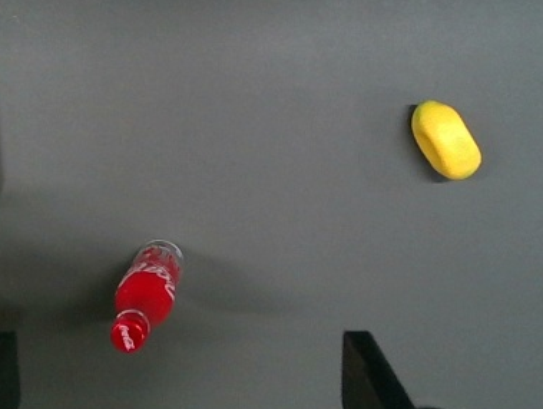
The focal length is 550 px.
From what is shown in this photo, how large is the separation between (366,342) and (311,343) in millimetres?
530

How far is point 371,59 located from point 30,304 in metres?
0.467

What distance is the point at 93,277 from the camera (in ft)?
2.015

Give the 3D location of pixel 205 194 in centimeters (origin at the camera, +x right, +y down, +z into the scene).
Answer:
(-7.3, -1.1, 60.5)

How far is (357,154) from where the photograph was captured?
609 millimetres

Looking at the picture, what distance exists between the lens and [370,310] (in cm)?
64.6

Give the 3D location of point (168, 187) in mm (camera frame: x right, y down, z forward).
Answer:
(-113, -19, 600)

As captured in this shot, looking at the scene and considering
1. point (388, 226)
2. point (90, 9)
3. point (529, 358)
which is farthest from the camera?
point (529, 358)

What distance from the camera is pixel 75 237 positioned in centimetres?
60.3

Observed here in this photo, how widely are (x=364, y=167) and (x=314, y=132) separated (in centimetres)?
6.6

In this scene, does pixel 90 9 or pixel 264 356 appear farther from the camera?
pixel 264 356

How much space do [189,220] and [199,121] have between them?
0.360 ft

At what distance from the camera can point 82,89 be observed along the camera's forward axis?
57.1 centimetres

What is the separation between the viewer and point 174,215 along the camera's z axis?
0.607 metres

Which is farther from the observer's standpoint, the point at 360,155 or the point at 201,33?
the point at 360,155

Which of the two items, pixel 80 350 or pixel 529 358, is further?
pixel 529 358

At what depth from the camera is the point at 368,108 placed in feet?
1.970

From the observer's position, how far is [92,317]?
0.623 metres

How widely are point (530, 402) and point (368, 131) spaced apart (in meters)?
0.364

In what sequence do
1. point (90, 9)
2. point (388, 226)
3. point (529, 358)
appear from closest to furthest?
point (90, 9) < point (388, 226) < point (529, 358)

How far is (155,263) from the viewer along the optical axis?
0.540 m

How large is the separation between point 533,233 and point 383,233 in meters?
0.165

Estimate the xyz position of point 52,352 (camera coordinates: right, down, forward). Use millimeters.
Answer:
(-253, 170, 628)
